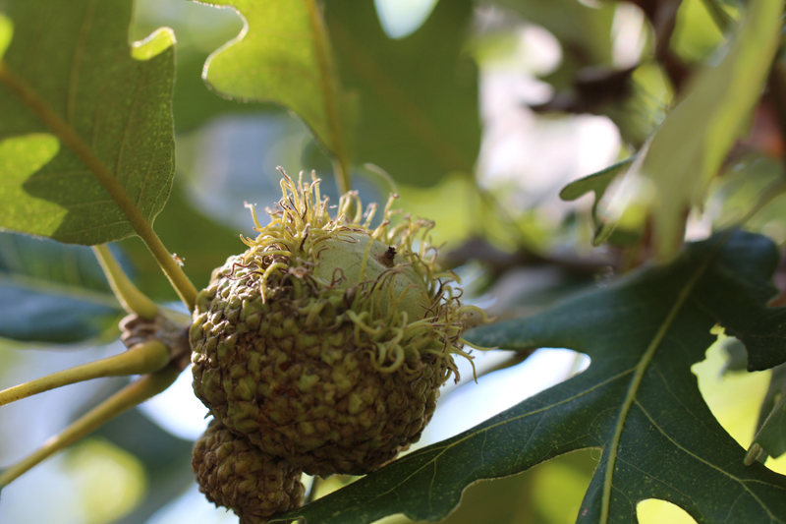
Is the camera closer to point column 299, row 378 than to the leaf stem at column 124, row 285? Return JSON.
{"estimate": true}

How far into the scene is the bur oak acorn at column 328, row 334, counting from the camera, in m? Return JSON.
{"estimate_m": 0.117}

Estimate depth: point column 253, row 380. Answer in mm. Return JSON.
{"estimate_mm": 116}

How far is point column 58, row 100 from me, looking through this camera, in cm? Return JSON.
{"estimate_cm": 11.3}

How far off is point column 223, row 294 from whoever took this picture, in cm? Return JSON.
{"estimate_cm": 12.3}

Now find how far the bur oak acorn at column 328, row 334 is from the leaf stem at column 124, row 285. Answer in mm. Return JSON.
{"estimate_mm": 37}

